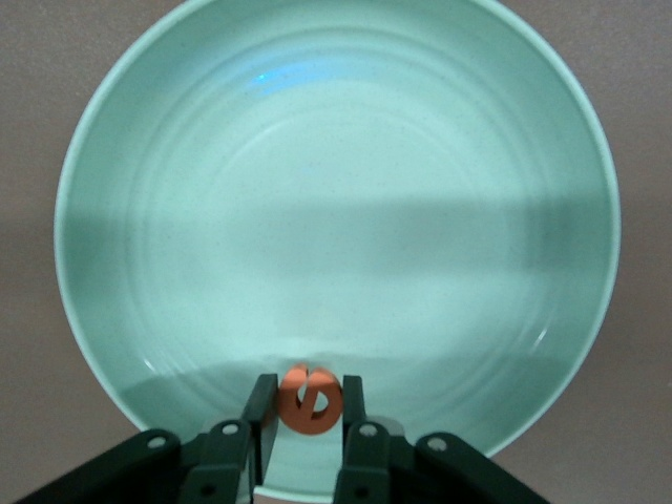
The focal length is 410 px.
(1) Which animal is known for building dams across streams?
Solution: Beavers are known for building dams across streams.
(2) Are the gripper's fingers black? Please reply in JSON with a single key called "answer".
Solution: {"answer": "yes"}
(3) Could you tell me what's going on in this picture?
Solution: A round, pale mint-green plate sits on a brownish-grey surface, seen from above. At the bottom, two black gripper fingers are on either side of a small orange ring-shaped piece with a bar in its middle. Soft bands of shadow fall across the plate.
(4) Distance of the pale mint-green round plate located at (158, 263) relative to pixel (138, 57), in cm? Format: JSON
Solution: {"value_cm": 7.4}
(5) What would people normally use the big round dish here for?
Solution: It is normally used for serving or eating food.
